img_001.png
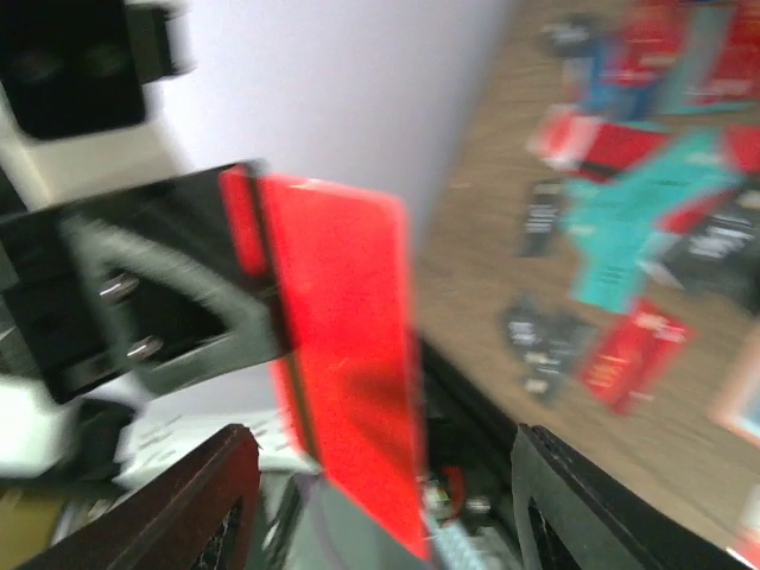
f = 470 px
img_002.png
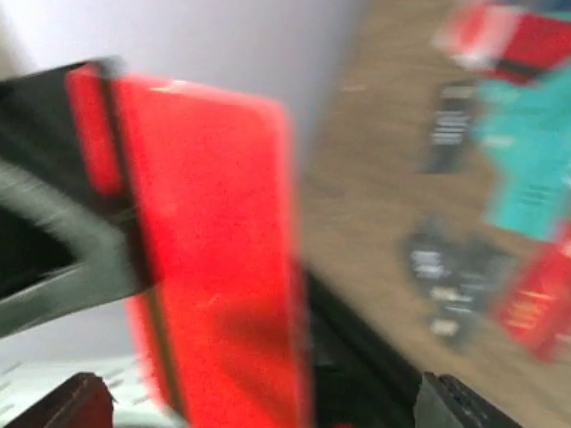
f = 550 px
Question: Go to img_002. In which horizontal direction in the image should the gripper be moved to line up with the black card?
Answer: Right

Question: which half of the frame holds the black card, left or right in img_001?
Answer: Right

